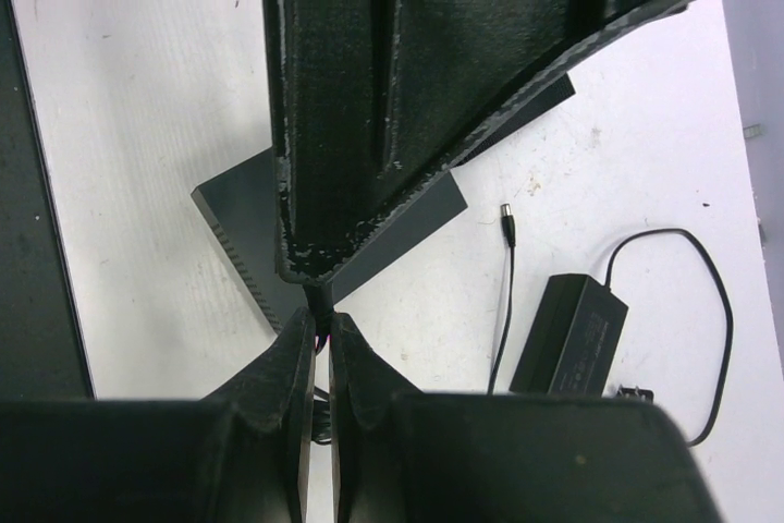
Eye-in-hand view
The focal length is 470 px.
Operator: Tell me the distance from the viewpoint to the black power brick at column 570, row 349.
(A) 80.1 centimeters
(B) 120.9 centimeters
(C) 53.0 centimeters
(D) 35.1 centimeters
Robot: (D) 35.1 centimeters
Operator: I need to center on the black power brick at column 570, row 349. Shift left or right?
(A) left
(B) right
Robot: (B) right
